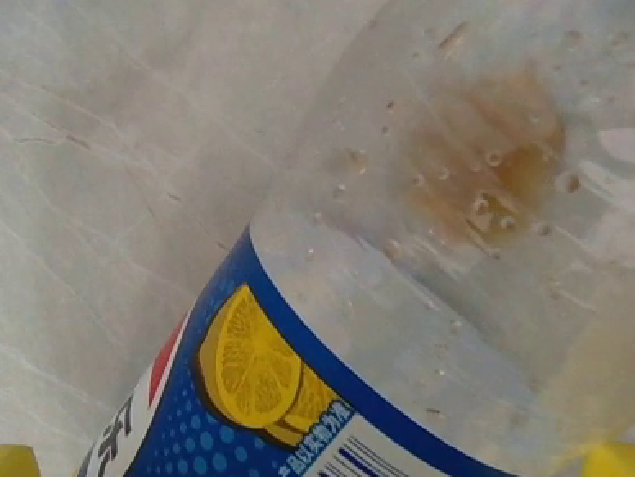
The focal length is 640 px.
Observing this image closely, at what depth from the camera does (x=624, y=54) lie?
111 millimetres

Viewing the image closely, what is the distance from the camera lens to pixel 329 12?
120 millimetres

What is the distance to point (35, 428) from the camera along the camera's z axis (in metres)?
0.151

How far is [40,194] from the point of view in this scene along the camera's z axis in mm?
137

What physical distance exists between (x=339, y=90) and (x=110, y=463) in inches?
2.98

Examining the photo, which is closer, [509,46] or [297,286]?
[297,286]

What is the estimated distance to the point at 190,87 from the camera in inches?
4.99

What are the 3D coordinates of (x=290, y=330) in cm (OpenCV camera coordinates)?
(-0.3, 1.1, 8.0)

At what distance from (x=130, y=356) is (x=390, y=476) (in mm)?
83

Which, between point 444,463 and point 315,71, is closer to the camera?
point 444,463

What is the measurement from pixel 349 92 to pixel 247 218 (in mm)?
33

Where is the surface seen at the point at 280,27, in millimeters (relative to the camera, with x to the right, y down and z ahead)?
(-7, -40, 122)

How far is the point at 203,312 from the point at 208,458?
0.020 meters

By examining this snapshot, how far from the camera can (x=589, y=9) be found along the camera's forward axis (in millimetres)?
112

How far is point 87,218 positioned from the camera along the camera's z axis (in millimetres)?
136

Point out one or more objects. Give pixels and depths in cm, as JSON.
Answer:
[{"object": "blue-labelled bottle", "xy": [329, 445], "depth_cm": 7.7}]

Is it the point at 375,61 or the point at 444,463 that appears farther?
the point at 375,61

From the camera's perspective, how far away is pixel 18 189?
0.450 feet
